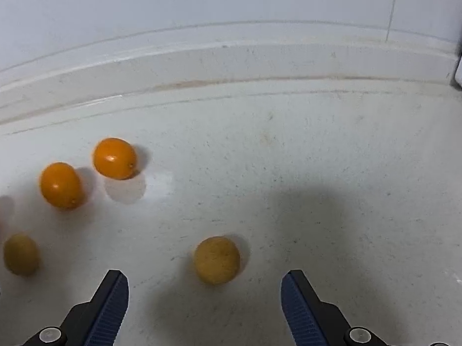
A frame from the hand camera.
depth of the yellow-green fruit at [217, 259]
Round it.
I'd say 6 inches.
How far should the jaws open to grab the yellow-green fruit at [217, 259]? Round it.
1 inch, roughly.
